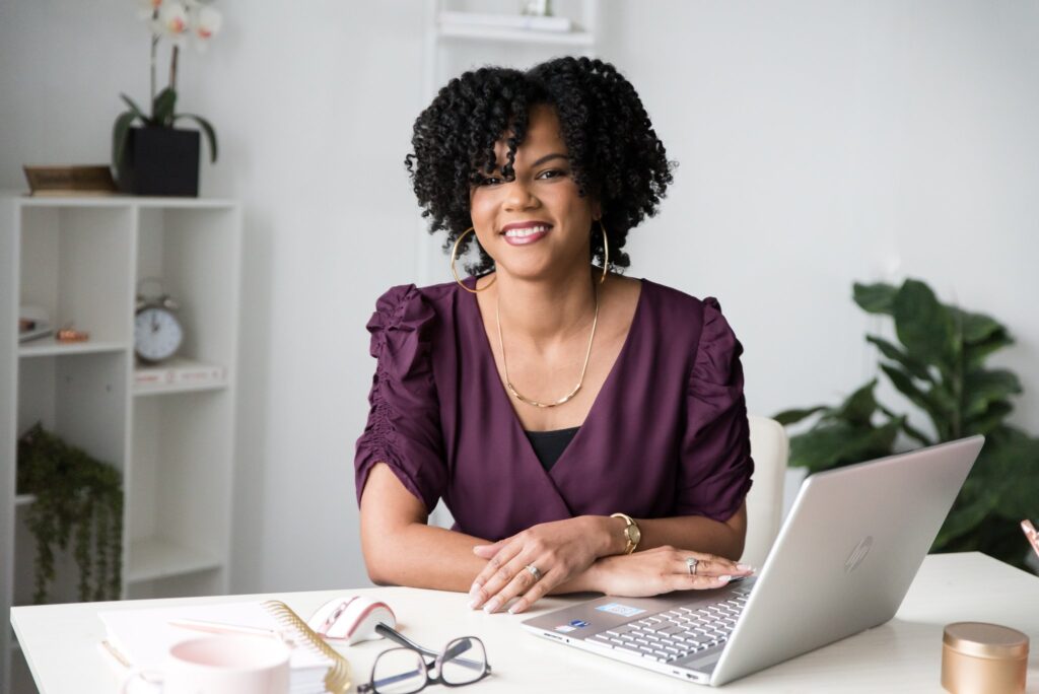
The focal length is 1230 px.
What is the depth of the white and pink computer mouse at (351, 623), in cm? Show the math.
Edges: (312, 630), (392, 609)
Actual size across the line of sight ≈ 9.5 cm
Size in pixels = √((392 - 312)² + (630 - 609)²) = 83 px
Distance from the camera = focal length × actual size / size in pixels = 1230 × 9.5 / 83 = 140.8 cm
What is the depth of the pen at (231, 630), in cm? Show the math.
Edges: (168, 623), (282, 636)
Actual size across the line of sight ≈ 12.7 cm
Size in pixels = √((282 - 168)² + (636 - 623)²) = 115 px
Distance from the camera = focal length × actual size / size in pixels = 1230 × 12.7 / 115 = 135.8 cm
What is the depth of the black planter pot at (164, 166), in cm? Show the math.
Edges: (121, 163), (200, 162)
Actual size across the line of sight ≈ 19.2 cm
Size in pixels = √((200 - 121)² + (163 - 162)²) = 79 px
Distance from the camera = focal length × actual size / size in pixels = 1230 × 19.2 / 79 = 298.9 cm
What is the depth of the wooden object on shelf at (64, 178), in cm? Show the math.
Edges: (26, 181), (114, 179)
Actual size across the line of sight ≈ 20.9 cm
Size in pixels = √((114 - 26)² + (181 - 179)²) = 88 px
Distance from the camera = focal length × actual size / size in pixels = 1230 × 20.9 / 88 = 292.1 cm
